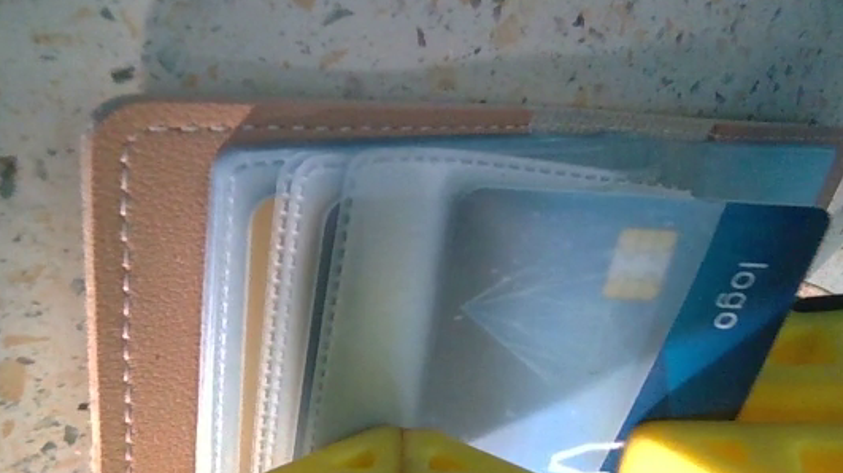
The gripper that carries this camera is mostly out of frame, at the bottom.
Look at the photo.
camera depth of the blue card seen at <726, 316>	9.1 centimetres
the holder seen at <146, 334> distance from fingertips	4.4 centimetres
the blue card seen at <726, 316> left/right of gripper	Right
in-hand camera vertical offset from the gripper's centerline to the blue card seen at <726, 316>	Up by 2.1 centimetres
